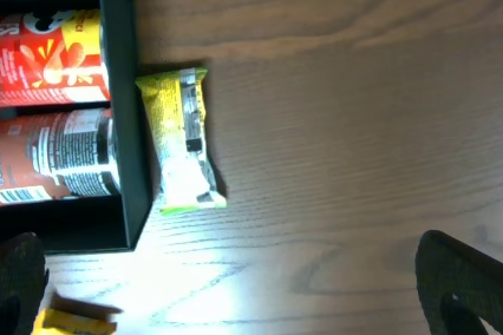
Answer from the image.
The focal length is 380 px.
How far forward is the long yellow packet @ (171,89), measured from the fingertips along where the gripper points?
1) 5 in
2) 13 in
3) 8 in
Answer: 3) 8 in
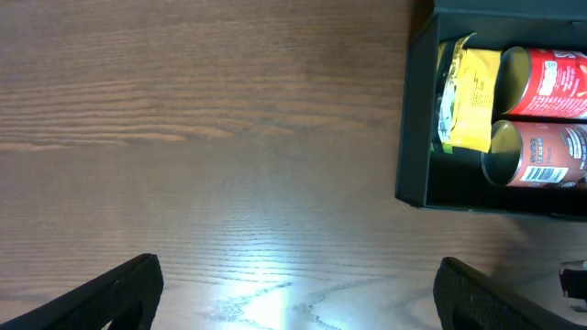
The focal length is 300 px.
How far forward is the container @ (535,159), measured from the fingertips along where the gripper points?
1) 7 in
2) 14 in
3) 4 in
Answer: 1) 7 in
